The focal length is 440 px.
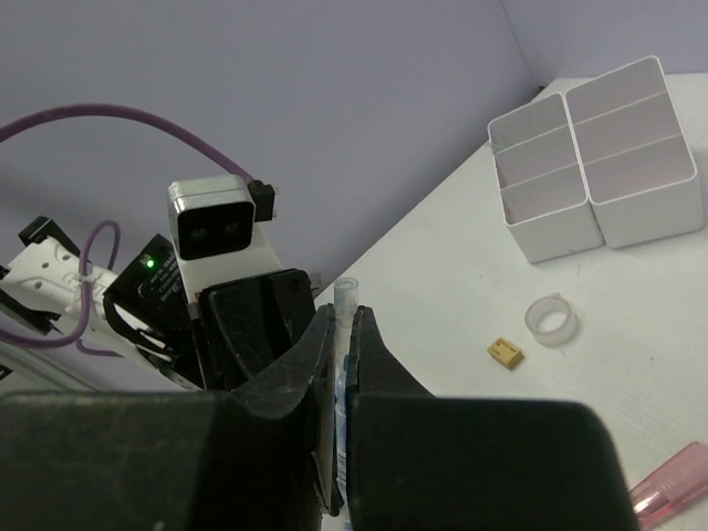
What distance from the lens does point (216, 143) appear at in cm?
68.4

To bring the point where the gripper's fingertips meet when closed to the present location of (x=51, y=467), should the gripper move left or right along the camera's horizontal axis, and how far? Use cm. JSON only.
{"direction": "left", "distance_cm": 1.6}

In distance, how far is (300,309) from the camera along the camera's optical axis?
0.242m

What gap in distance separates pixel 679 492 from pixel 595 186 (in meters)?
0.307

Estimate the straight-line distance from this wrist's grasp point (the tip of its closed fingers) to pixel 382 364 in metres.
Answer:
0.057

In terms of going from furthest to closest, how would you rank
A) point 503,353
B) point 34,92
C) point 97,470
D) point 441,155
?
point 441,155
point 34,92
point 503,353
point 97,470

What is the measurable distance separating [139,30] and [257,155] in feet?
0.761

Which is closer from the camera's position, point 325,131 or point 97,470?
point 97,470

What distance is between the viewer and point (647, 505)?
12.18 inches

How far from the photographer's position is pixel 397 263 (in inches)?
28.37

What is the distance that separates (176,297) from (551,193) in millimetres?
426

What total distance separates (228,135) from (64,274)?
360 mm

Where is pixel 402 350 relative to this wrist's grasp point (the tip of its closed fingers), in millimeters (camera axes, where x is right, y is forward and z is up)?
(57, 428, -97)

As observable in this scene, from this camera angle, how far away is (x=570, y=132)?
1.672 feet

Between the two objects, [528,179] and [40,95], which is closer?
[528,179]

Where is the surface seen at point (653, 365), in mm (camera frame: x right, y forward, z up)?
(256, 380, -91)

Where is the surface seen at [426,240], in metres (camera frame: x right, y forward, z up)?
(0.104, 0.719, 0.036)

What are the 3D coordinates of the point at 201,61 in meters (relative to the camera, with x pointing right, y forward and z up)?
(-0.240, 0.639, 0.299)

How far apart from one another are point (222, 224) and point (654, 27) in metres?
0.698

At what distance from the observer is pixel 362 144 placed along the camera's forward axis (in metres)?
0.784

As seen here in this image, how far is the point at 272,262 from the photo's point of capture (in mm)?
261

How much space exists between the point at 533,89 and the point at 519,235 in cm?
52.7

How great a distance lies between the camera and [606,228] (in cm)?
47.0

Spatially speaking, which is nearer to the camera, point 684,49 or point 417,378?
point 417,378

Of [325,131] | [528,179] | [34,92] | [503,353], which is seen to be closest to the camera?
[503,353]

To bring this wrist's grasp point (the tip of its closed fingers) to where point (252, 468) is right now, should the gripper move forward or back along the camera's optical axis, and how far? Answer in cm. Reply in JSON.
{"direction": "back", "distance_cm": 10.6}

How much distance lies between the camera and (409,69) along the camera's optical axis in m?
0.776
